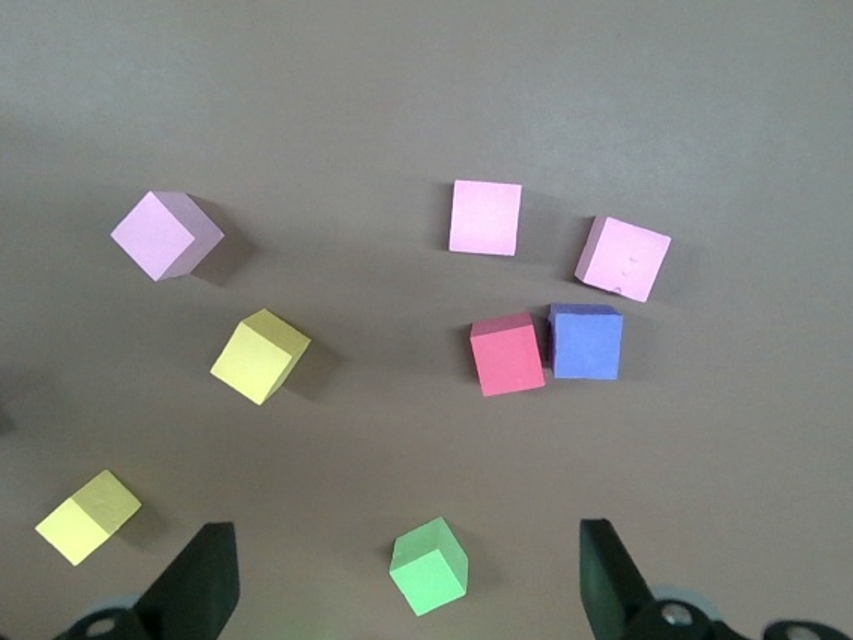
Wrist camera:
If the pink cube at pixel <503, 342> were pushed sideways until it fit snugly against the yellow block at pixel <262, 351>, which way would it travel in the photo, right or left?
left

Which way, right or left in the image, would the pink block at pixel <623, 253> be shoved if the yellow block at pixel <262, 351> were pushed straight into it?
right

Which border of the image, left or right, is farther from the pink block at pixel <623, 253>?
left

